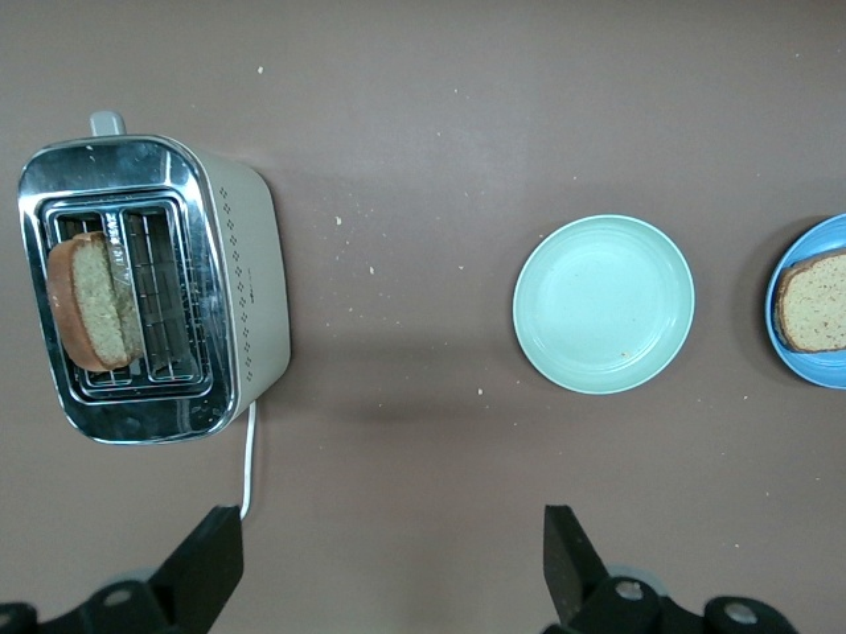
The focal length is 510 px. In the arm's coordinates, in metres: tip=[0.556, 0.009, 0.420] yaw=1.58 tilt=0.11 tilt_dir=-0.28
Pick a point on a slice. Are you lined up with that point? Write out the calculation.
Slice: pixel (95, 317)
Going straight down, the gripper lands at: (430, 304)
Error right in the picture ~ -0.242 m
Error up in the picture ~ 0.030 m, after correcting for the viewing angle (in raw pixels, the point is below the landing spot)
Picture right, in the arm's axes = (cos(yaw), sin(yaw)) = (cos(1.58), sin(1.58)) = (-0.009, 1.000)
Picture up, in the arm's axes = (-sin(yaw), cos(yaw)) = (-1.000, -0.009)
Move = error right * picture right + error up * picture up = -0.242 * (-0.009, 1.000) + 0.030 * (-1.000, -0.009) = (-0.028, -0.242) m
Target = tip + move = (0.556, 0.009) + (-0.028, -0.242) = (0.528, -0.233) m
Length of the move = sqrt((-0.028)**2 + (-0.242)**2) = 0.244 m
Lined up (within 0.02 m)? 0.244 >= 0.02, so no
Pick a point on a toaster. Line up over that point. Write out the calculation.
Toaster: pixel (187, 211)
Going straight down, the gripper lands at: (430, 304)
Error right in the picture ~ -0.180 m
Error up in the picture ~ 0.106 m
Picture right, in the arm's axes = (cos(yaw), sin(yaw)) = (cos(1.58), sin(1.58)) = (-0.009, 1.000)
Picture up, in the arm's axes = (-sin(yaw), cos(yaw)) = (-1.000, -0.009)
Move = error right * picture right + error up * picture up = -0.180 * (-0.009, 1.000) + 0.106 * (-1.000, -0.009) = (-0.104, -0.181) m
Target = tip + move = (0.556, 0.009) + (-0.104, -0.181) = (0.452, -0.172) m
Length of the move = sqrt((-0.104)**2 + (-0.181)**2) = 0.209 m
Lined up before the move (within 0.02 m)? 0.209 >= 0.02, so no
